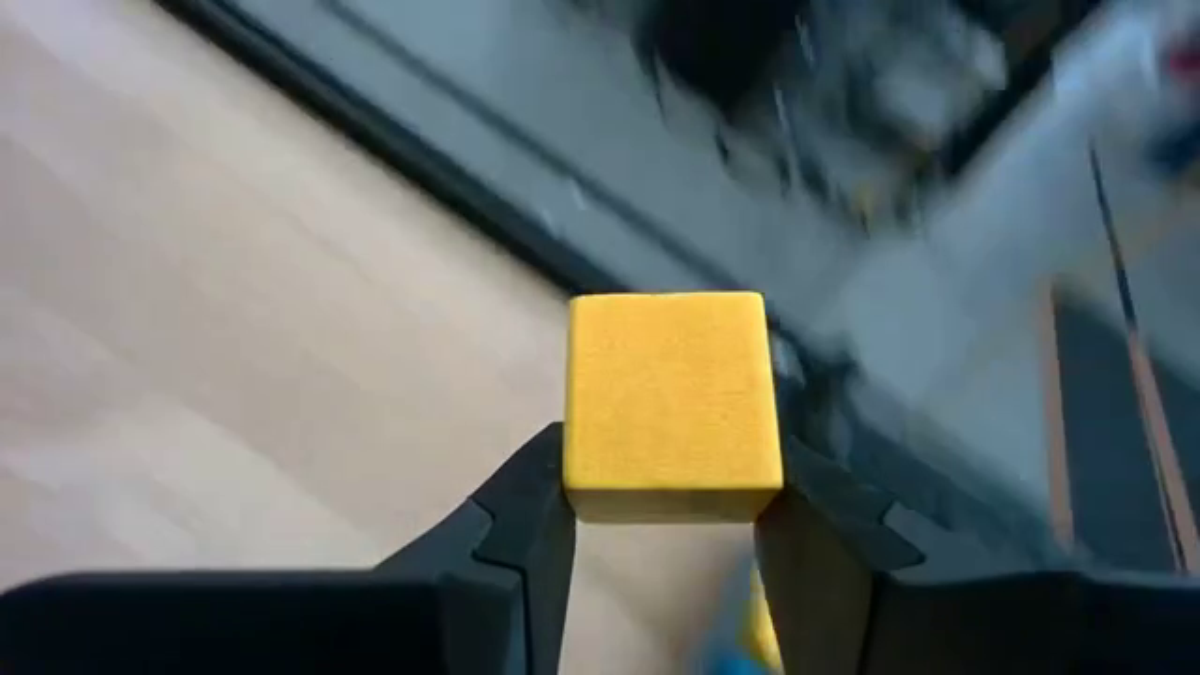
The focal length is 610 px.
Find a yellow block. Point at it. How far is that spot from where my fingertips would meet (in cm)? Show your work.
Where the fingertips would meet: pixel (663, 443), depth ~ 10.9 cm
Yellow block: pixel (672, 460), depth ~ 8.4 cm
Ahead = object depth - fingertip depth = 8.4 - 10.9 = -2.5 cm
Right of the fingertips ~ -0.1 cm
Down from the fingertips ~ -0.2 cm
Straight-line distance = sqrt(ahead**2 + right**2 + down**2) = sqrt((-2.5)**2 + (-0.1)**2 + (-0.2)**2) = 2.5 cm
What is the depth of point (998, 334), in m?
2.233
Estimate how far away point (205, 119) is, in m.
0.303
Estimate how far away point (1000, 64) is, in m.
2.496
